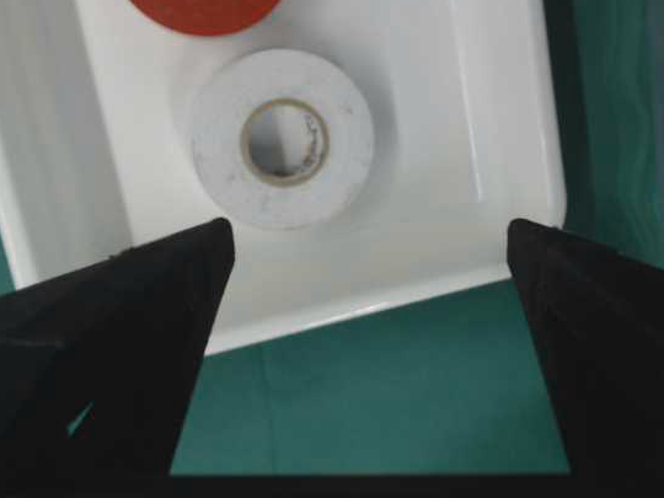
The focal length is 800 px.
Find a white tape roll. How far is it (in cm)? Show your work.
Position in the image: (282, 128)
Edges: (193, 161), (371, 116)
Size in pixels = sqrt((371 - 193)**2 + (161 - 116)**2) = 184 px
True size ~ 7.4 cm
Distance from the camera = focal length * true size / size in pixels = 800 * 7.4 / 184 = 32.2 cm
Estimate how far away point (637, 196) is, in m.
0.394
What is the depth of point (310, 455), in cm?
36.9
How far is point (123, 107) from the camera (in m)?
0.322
